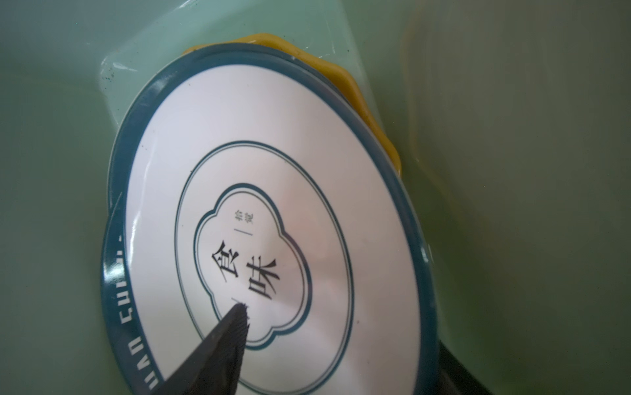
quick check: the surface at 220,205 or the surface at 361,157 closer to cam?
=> The surface at 361,157
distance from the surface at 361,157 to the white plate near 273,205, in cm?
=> Around 4.5 cm
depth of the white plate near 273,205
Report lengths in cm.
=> Around 9.7 cm
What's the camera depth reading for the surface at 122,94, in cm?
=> Around 18.4 cm
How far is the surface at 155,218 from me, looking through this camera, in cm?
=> Around 13.2 cm
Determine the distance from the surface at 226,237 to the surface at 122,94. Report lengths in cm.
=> Around 16.8 cm
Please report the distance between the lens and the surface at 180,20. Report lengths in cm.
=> Around 16.5 cm
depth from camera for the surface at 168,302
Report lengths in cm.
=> Around 13.3 cm
